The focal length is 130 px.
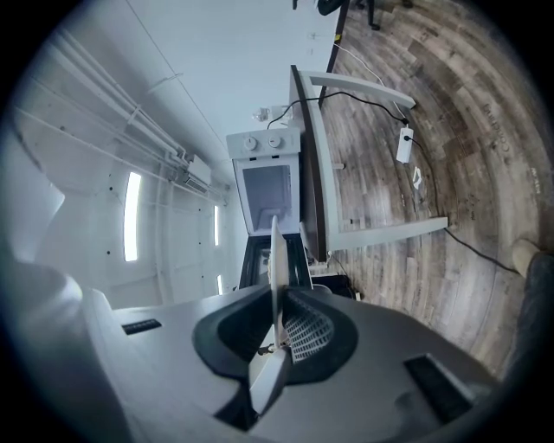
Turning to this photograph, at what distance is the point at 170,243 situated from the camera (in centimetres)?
248.7

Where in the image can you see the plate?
(275, 251)

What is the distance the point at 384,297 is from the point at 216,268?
479.0 centimetres

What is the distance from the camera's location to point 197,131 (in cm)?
212.8

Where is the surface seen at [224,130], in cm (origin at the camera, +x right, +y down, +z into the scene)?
(-106.5, -178.3, 223.7)

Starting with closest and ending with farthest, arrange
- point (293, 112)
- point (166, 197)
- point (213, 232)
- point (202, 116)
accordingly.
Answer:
1. point (293, 112)
2. point (202, 116)
3. point (166, 197)
4. point (213, 232)

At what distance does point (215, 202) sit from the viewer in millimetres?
4113

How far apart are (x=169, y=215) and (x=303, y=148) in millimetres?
3233

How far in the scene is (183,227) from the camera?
2.989m

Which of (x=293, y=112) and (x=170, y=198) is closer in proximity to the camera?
(x=293, y=112)

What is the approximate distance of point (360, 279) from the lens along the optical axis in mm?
1286

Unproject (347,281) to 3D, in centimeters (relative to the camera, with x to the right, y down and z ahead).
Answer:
(91.1, 82.1, 149.4)

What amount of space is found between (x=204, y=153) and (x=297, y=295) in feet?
12.512

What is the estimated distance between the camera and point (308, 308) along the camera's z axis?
0.234ft

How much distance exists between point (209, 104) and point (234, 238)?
13.463ft

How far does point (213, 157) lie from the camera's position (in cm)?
316.2

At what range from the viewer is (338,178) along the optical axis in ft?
5.733

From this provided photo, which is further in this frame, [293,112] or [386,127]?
[386,127]
